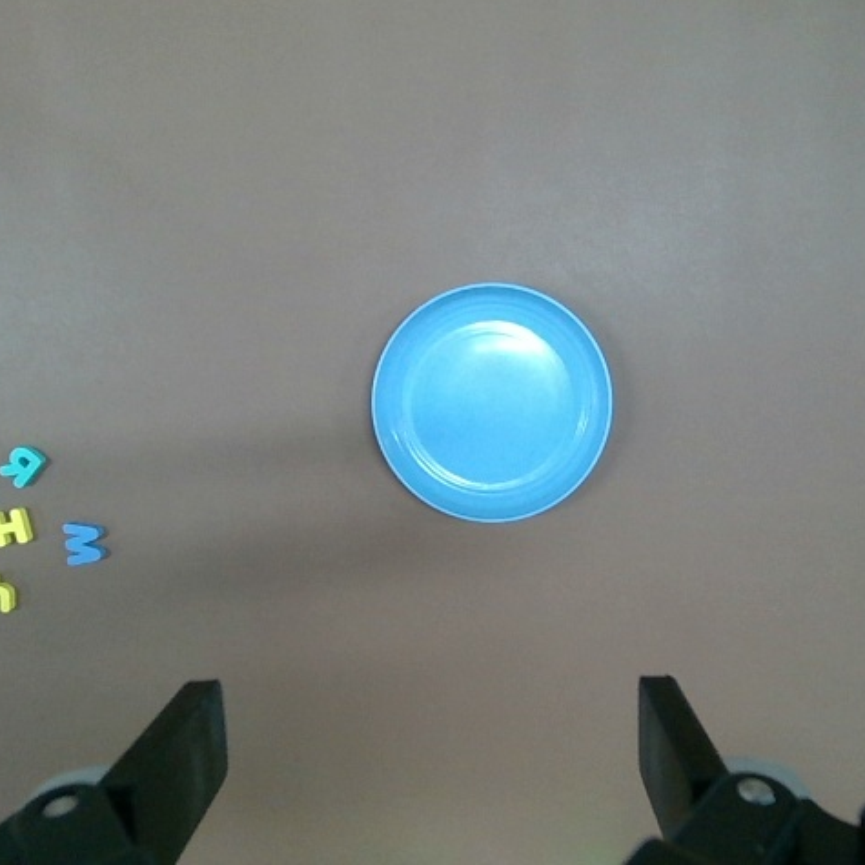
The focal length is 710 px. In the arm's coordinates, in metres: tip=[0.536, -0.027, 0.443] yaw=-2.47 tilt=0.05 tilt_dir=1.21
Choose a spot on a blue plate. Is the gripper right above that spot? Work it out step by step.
Blue plate: pixel (492, 401)
Where the gripper would land: (483, 428)
Gap right in the image ≈ 0.008 m
Gap up in the image ≈ 0.023 m
Image right, in the arm's axes = (cos(yaw), sin(yaw)) = (cos(-2.47), sin(-2.47)) = (-0.783, -0.622)
Image up, in the arm's axes = (-sin(yaw), cos(yaw)) = (0.622, -0.783)
Move = gap right × image right + gap up × image up = 0.008 × (-0.783, -0.622) + 0.023 × (0.622, -0.783) = (0.008, -0.023) m
Target = tip + move = (0.536, -0.027) + (0.008, -0.023) = (0.544, -0.050) m
Distance to move = √(0.008² + (-0.023)²) = 0.024 m
Lined up (within 0.02 m)? 0.024 ≥ 0.02, so no
